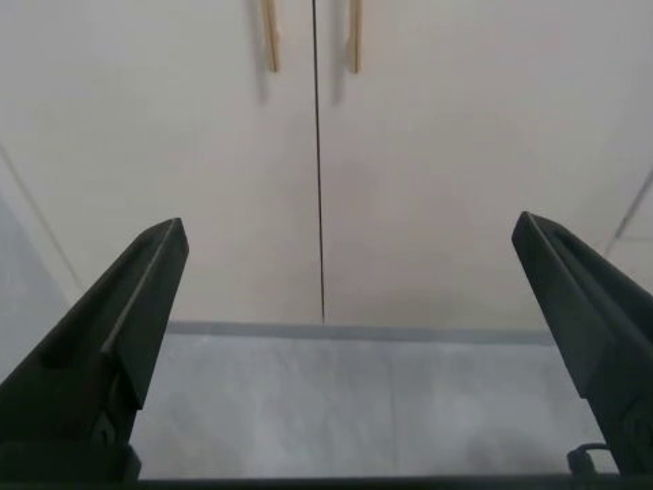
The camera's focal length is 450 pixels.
Are the camera and the spot at pixel 294,466 separated by more than 1400 mm? Return JSON.
=> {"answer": false}
Is it more than 200 mm from the camera to the double cabinet doors near 317,150? Return JSON.
=> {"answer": true}
How far away does the spot at pixel 112,134 sit from the point where this was shot? Answer in mm. Roughly is fine. Return JSON.
=> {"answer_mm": 492}
What is the distance between the spot at pixel 380,253 and the double cabinet doors near 317,150, measured point to point? Answer in mm. Roughly is fine. Return JSON.
=> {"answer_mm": 187}
Along the viewing direction, how far away is the spot at pixel 483,445? Answer in mm. Roughly is fine. Return JSON.
=> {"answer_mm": 713}
